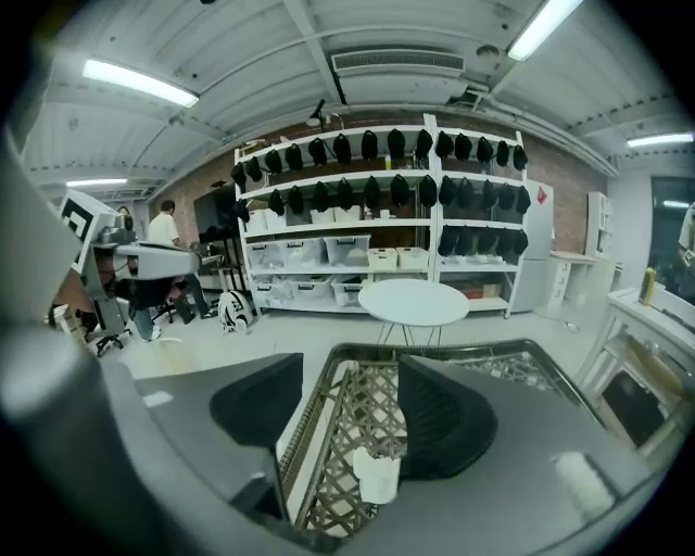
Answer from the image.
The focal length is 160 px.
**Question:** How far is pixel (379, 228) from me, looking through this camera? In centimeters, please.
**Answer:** 195.1 centimeters

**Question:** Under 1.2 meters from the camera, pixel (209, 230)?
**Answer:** nope

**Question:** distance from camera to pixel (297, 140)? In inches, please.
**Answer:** 48.6 inches

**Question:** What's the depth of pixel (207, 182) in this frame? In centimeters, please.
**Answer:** 216.8 centimeters

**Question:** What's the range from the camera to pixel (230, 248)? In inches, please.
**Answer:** 89.0 inches

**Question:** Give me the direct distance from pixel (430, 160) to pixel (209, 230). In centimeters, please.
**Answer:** 287.6 centimeters

